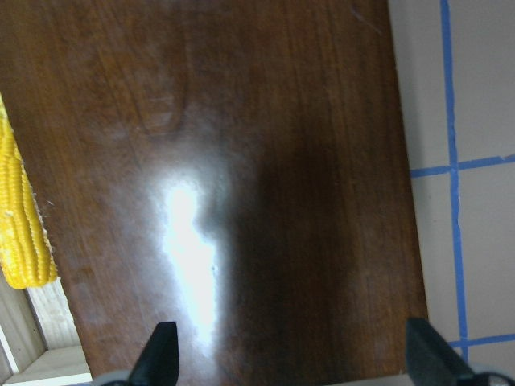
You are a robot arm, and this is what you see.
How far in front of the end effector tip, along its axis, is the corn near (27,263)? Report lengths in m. Projected onto the approach axis, the distance from the fingertips to the corn near (27,263) comes to 0.157 m.
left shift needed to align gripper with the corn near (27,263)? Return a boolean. True
